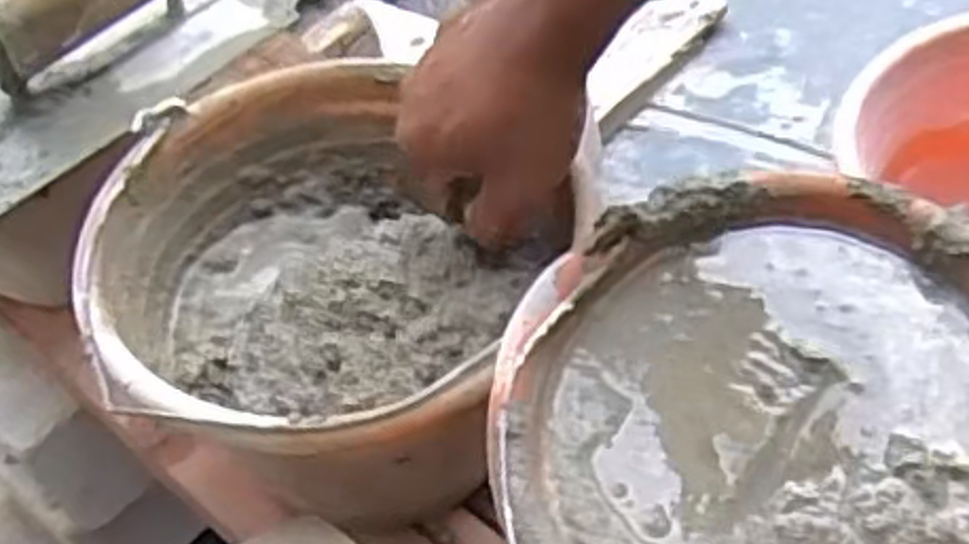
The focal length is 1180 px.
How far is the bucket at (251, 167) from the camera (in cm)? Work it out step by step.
Edge pixels: (341, 59), (341, 527)
Real span ~ 24.7 cm
Span in pixels = 527 - 59 = 468 px
Depth = focal length * real span / span in pixels = 1180 * 24.7 / 468 = 62.3 cm
